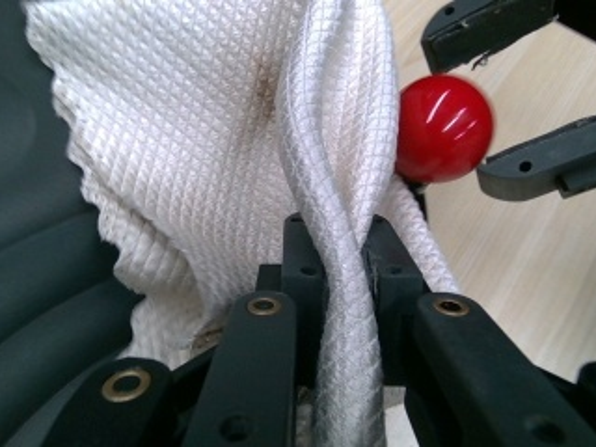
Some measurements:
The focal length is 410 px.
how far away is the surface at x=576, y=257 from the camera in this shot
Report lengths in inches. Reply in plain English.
The surface at x=576, y=257 is at a depth of 10.5 inches.
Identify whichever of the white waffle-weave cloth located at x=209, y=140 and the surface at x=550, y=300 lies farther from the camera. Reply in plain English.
Ranking the white waffle-weave cloth located at x=209, y=140 and the surface at x=550, y=300 by depth, the farther comes out as the surface at x=550, y=300.
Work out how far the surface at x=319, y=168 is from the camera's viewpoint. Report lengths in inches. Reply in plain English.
The camera depth at the surface at x=319, y=168 is 3.6 inches.
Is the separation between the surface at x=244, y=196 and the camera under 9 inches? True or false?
true
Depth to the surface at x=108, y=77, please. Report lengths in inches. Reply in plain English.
The estimated depth of the surface at x=108, y=77 from the camera is 5.3 inches.
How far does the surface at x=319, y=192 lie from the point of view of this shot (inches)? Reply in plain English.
The camera sees the surface at x=319, y=192 at a depth of 3.6 inches.
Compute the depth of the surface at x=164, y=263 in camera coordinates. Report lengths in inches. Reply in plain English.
The picture puts the surface at x=164, y=263 at a depth of 5.7 inches.
